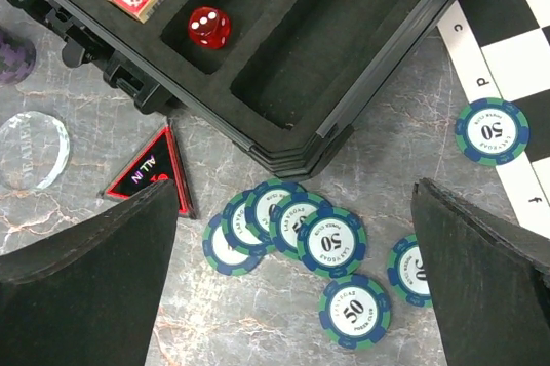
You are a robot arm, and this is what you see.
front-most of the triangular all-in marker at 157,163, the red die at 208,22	The red die.
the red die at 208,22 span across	2.3 centimeters.
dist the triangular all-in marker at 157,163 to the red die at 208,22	10.1 centimeters.
